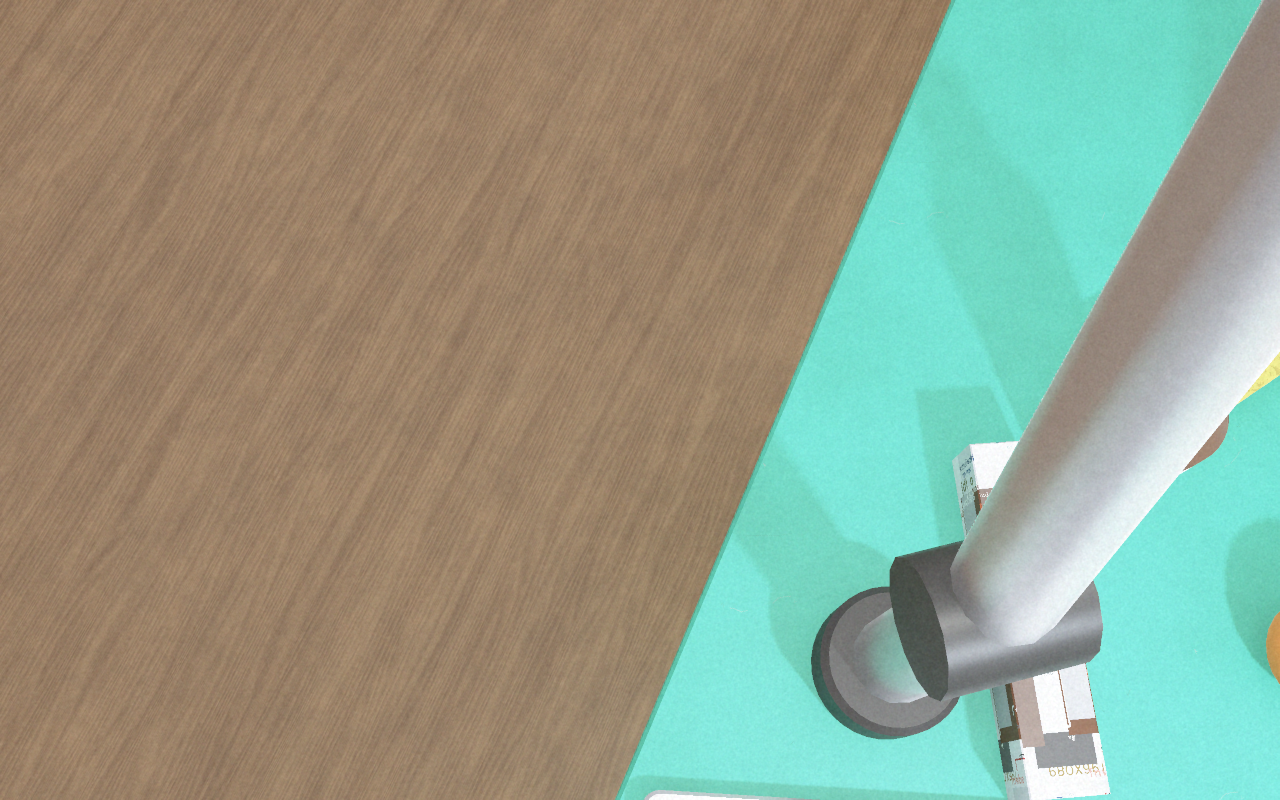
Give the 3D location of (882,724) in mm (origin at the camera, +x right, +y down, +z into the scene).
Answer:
(128, 171, 686)

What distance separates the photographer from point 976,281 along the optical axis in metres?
0.809

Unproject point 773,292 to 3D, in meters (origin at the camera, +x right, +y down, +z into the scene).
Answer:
(0.178, -0.144, 1.736)

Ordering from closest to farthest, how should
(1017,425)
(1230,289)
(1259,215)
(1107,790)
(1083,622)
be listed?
(1259,215) < (1230,289) < (1083,622) < (1107,790) < (1017,425)

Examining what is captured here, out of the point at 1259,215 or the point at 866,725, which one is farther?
the point at 866,725

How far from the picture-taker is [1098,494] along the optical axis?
39.7 cm

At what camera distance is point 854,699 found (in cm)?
68.9

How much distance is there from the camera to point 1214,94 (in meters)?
0.285

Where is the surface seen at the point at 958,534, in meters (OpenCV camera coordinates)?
(0.186, 0.078, 0.757)

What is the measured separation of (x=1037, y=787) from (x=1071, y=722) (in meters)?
0.040

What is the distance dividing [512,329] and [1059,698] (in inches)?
43.52

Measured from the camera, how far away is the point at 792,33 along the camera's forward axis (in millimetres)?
1866

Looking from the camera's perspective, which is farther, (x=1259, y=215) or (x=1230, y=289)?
(x=1230, y=289)

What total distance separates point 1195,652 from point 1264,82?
55.7cm

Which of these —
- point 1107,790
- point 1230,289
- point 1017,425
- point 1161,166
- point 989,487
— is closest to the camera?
point 1230,289

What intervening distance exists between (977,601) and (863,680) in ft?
0.666

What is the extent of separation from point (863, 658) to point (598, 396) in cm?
102.7

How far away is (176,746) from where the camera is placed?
4.952 ft

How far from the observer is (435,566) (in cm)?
159.3

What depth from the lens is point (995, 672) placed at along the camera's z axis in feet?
1.699

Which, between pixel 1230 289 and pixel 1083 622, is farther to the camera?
pixel 1083 622

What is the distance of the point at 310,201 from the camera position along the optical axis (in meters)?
1.738

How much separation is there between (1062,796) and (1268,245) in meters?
0.466
